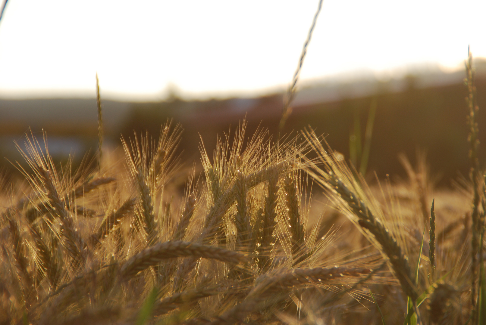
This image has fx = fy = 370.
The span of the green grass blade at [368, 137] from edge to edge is 0.7 cm.
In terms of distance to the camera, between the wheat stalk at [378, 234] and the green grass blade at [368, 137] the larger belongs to the green grass blade.
